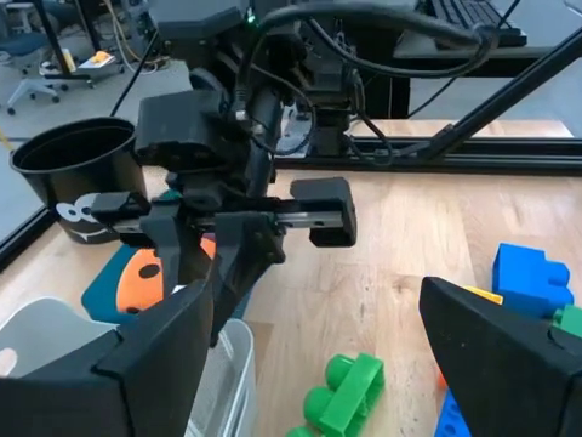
Q: what depth is the orange dotted cube @ <146, 273> at
Give it in metres. Answer in a sentence.
A: I'd estimate 0.316 metres.
Q: Compute the depth of the spot at <183, 162> in camera coordinates. Give it in metres. Tell me briefly.
A: Around 0.236 metres.
Q: Kindly provide the distance between the spot at <80, 101> and the orange dotted cube @ <146, 273>. Give it in metres. Answer in a sentence.
A: It comes to 3.626 metres.
Q: Please tell me the depth of the spot at <348, 101> as seen from the camera. Give it in metres. Tell me briefly.
A: Close to 0.538 metres.
Q: What depth does the camera see the spot at <468, 226> at? Give it in metres. Tell me briefly.
A: Roughly 0.461 metres from the viewpoint.
Q: distance from the spot at <468, 226> to the spot at <348, 101>? Give it in metres. Tell me briefly.
A: ~0.225 metres
Q: Checking: how far is the spot at <507, 45> from my camera right now? Give it in metres. Answer in a sentence.
A: I'd say 0.760 metres.
